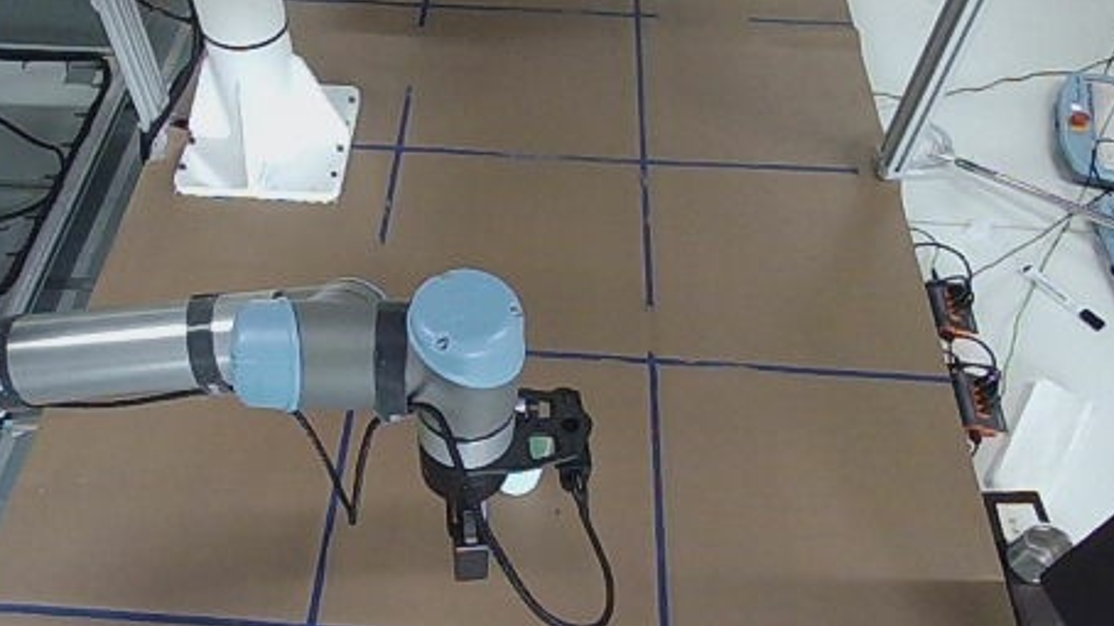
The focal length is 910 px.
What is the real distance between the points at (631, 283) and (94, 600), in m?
0.820
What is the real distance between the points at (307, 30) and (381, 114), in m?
0.274
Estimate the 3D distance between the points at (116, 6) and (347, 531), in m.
0.808
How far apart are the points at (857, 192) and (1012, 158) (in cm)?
43.0
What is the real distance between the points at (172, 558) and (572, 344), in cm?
58.6
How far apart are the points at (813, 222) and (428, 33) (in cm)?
77.4
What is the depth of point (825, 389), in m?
1.220
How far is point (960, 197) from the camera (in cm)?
157.1
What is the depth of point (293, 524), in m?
1.100
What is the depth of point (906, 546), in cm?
108.6
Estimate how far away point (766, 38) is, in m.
1.658
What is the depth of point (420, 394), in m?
0.596
